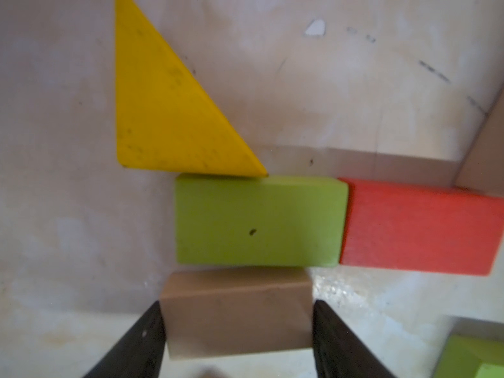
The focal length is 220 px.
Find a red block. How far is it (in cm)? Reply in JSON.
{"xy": [423, 230], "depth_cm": 7.8}
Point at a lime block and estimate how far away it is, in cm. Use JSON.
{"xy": [259, 220], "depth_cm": 7.7}
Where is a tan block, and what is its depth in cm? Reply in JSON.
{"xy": [238, 321], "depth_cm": 8.1}
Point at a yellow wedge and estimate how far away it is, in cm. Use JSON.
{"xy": [172, 110], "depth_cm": 5.5}
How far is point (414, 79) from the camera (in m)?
0.082
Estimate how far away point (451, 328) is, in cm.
10.5
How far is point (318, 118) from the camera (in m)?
0.084
